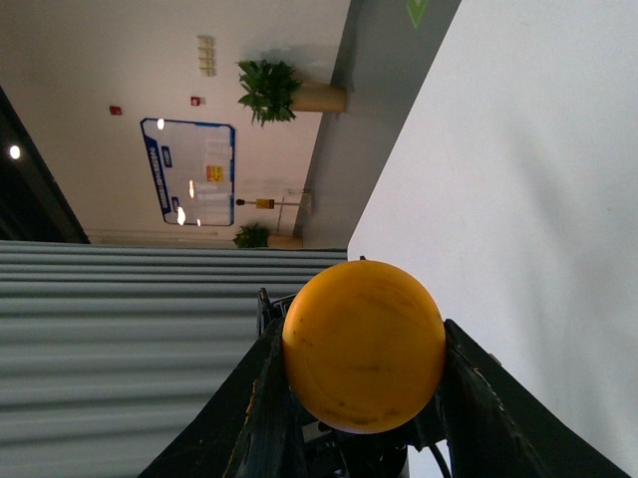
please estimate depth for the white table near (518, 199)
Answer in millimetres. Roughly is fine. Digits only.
363
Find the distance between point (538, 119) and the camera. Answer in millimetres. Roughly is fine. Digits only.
339
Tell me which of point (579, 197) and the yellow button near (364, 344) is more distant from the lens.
point (579, 197)
